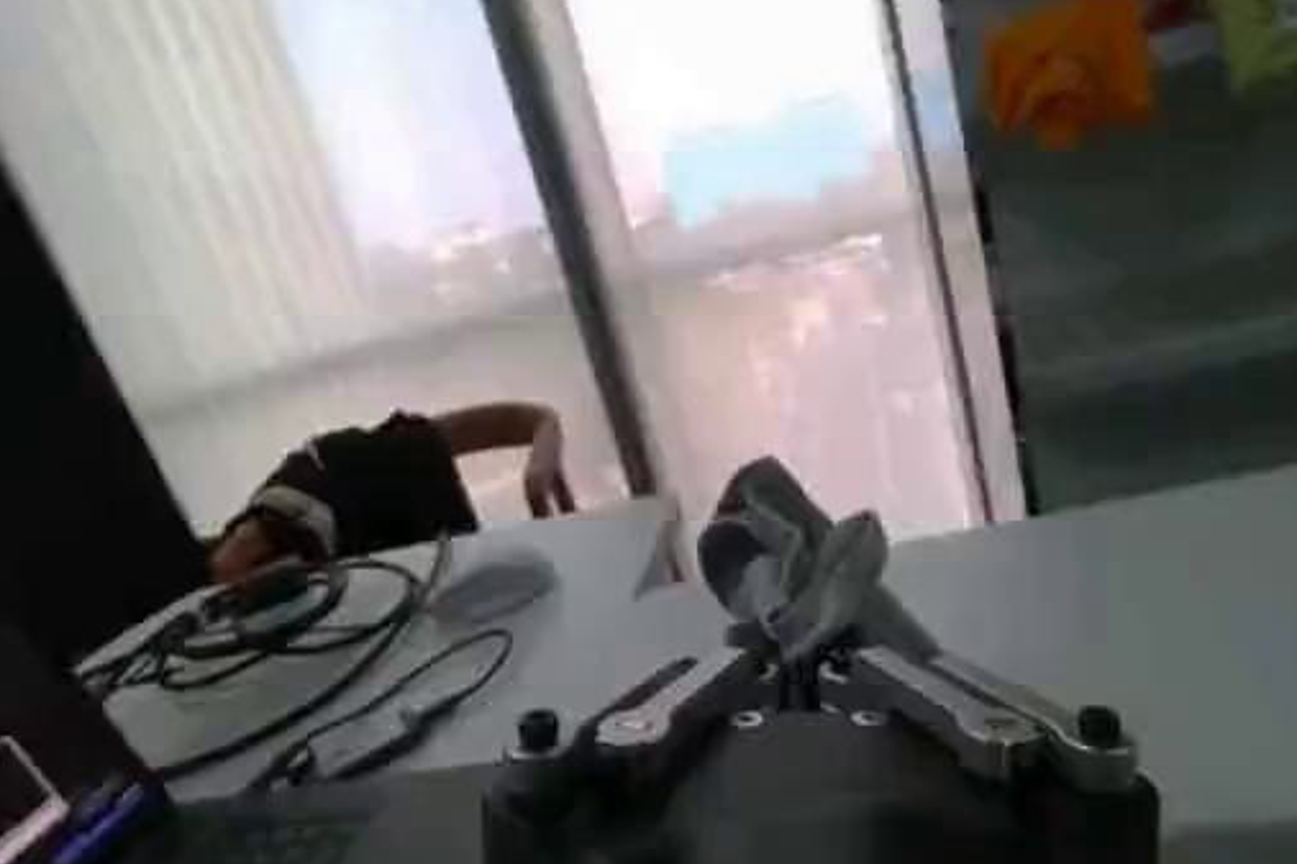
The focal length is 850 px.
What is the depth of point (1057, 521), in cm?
56.7
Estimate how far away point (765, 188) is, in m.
1.639
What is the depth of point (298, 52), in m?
1.728
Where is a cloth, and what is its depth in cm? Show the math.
Location: (1072, 67)
Opposite edges: (989, 83), (1148, 58)
Span in the image = √((1148 - 989)² + (83 - 58)²) = 161 px
Physical span ≈ 17.9 cm
Depth = focal length · physical span / span in the image = 850 · 17.9 / 161 = 94.5 cm
